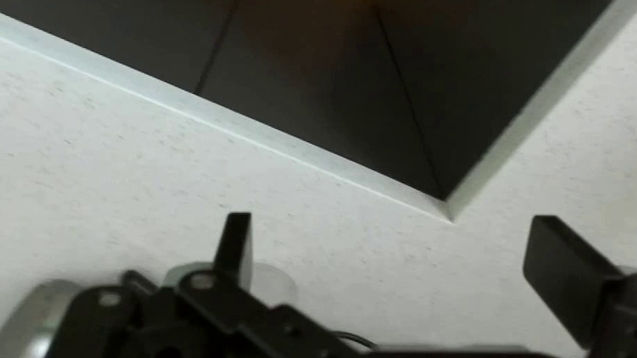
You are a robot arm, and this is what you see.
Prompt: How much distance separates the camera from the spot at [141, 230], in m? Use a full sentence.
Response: In this image, the depth of the spot at [141, 230] is roughly 0.491 meters.

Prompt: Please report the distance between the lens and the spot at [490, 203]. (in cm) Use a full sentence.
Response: The spot at [490, 203] sits 47.7 centimeters from the camera.

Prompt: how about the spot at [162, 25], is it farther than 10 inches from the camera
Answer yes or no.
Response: Yes.

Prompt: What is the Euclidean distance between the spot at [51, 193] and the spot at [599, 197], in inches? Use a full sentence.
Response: Between the spot at [51, 193] and the spot at [599, 197], the distance is 19.5 inches.

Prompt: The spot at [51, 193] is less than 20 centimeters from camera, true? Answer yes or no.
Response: No.

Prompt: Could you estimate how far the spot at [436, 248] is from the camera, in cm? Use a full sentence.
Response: The distance from the camera to the spot at [436, 248] is 50.7 centimeters.

